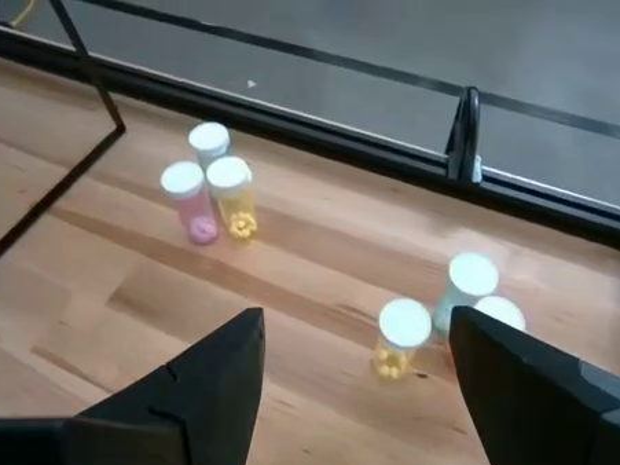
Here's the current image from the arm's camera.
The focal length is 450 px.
If the end effector should aim straight at the yellow medicine bottle @ (x=228, y=174), what in-plane move is needed? Reply in plain English. 6.9 centimeters to the left and 0.0 centimeters up in the gripper's own frame.
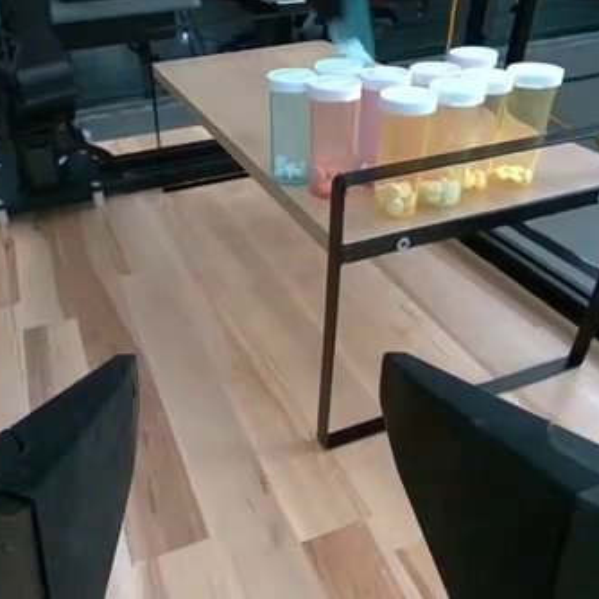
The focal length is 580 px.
If the end effector should aim straight at the white cap @ (x=535, y=76), what in-plane move is needed? Reply in plain English. 15.1 centimeters to the right and 4.8 centimeters up in the gripper's own frame.
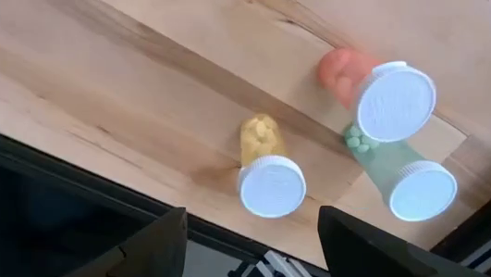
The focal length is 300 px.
If the end effector should aim straight at the yellowish bottle @ (x=271, y=182), what in-plane move is needed? Reply in plain English. 0.7 centimeters to the right and 0.7 centimeters up in the gripper's own frame.
